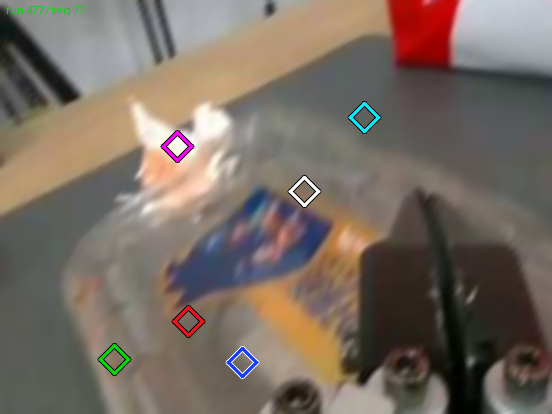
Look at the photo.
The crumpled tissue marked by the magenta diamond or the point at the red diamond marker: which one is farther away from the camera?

the crumpled tissue marked by the magenta diamond

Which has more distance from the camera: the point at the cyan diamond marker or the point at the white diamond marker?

the point at the cyan diamond marker

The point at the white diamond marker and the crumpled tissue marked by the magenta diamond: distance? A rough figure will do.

around 7 cm

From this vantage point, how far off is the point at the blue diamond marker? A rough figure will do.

around 20 cm

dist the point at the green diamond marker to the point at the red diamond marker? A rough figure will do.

around 3 cm

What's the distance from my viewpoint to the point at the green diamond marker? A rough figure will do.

around 23 cm

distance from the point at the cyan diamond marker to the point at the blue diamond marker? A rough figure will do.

around 18 cm

